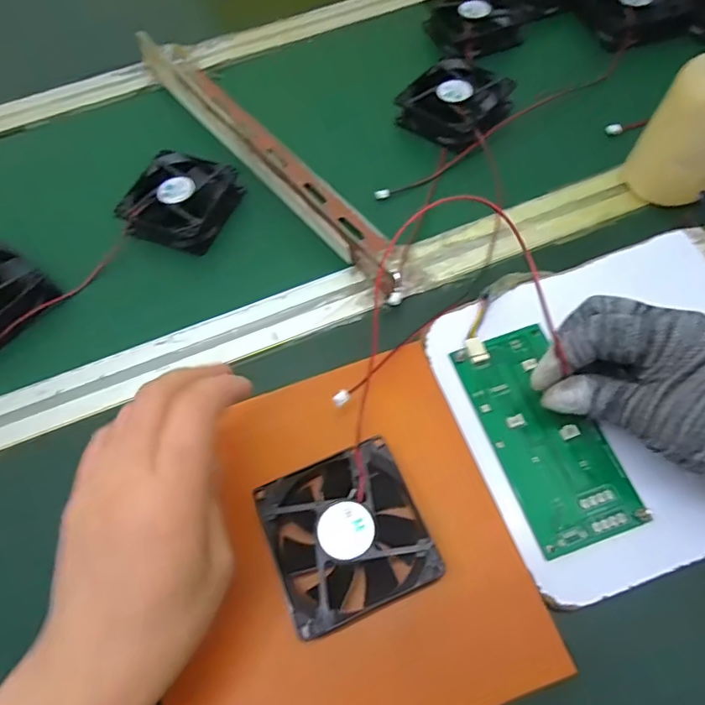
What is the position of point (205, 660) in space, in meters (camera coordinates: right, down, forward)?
(-0.075, 0.156, 0.257)

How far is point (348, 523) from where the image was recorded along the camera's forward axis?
26.7 centimetres

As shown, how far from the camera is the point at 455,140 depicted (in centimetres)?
45.2

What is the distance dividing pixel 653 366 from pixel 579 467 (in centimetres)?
7.5

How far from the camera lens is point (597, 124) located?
560 millimetres

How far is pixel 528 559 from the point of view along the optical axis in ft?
0.915

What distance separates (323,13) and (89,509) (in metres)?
0.563

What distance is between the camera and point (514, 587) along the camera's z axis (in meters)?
0.273

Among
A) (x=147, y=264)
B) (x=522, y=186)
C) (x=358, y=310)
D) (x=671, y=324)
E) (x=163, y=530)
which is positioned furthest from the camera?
(x=522, y=186)

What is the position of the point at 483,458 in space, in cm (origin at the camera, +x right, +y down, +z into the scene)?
(7.9, 6.4, 30.6)

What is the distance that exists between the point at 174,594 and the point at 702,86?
0.428 meters

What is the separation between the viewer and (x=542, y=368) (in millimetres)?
285

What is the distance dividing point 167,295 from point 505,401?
31.4 centimetres

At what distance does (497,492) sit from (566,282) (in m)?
0.159

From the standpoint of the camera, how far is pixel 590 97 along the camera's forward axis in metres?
0.546

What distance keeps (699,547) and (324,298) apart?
0.924 feet

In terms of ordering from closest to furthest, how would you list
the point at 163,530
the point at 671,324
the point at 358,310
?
the point at 163,530
the point at 671,324
the point at 358,310

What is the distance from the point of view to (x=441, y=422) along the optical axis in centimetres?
31.8

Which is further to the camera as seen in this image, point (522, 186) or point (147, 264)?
point (522, 186)

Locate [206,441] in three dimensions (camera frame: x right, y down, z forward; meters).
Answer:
(-0.060, 0.037, 0.207)

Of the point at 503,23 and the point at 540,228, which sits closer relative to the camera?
the point at 540,228

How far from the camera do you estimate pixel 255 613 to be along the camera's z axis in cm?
26.4

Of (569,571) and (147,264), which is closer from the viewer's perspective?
(569,571)
